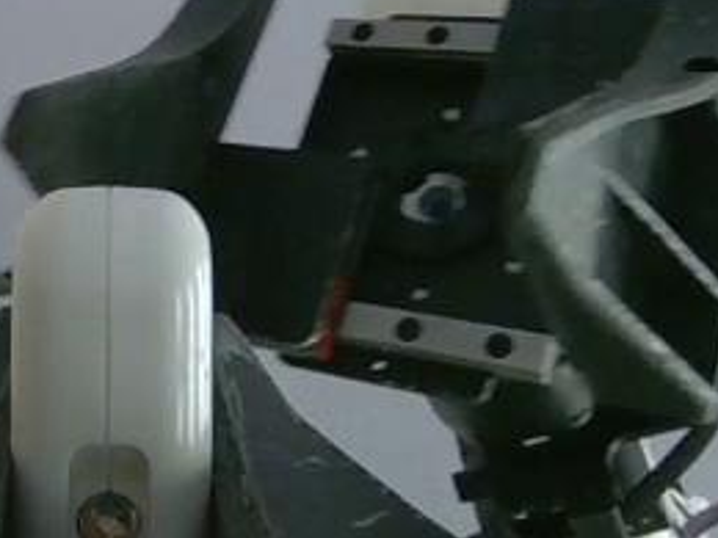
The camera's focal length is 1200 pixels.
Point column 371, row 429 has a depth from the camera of 932mm.
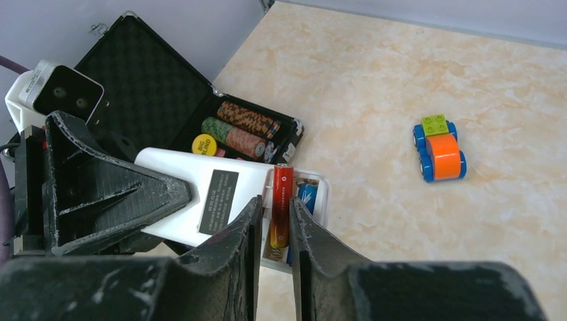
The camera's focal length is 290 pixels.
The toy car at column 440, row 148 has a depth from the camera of 391mm.
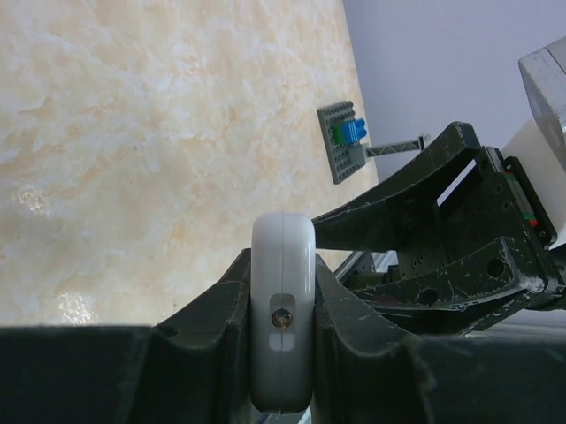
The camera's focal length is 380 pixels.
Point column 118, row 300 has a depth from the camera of 314mm.
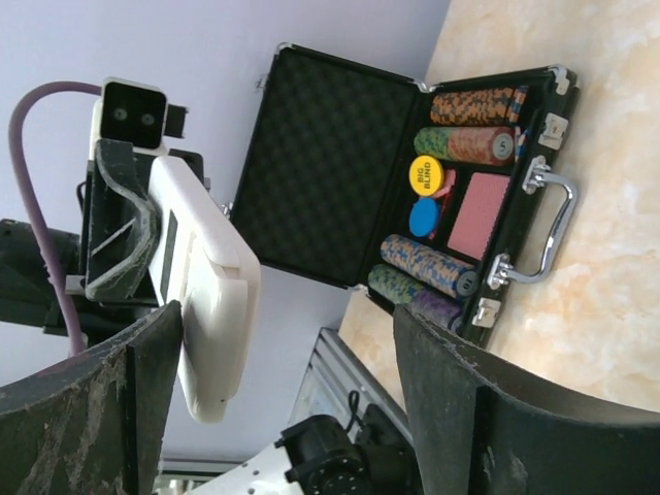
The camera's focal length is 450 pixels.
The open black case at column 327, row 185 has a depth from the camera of 631mm.
